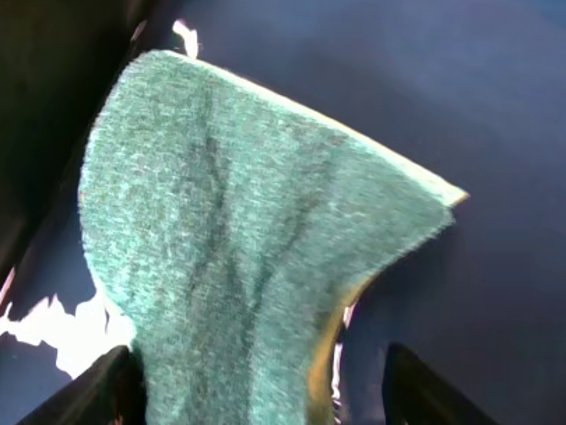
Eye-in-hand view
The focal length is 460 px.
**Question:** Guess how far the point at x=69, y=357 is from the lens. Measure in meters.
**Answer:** About 0.119 meters.

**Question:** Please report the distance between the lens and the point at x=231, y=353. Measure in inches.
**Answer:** Estimated at 3.2 inches.

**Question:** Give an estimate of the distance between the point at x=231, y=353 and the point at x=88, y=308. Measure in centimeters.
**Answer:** Somewhere around 5.5 centimeters.

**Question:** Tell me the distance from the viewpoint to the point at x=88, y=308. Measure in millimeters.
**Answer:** 118 millimeters from the camera.

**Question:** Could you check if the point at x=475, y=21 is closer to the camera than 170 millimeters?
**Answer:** yes

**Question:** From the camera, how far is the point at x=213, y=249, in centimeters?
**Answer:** The camera is 8.2 centimeters from the point at x=213, y=249.

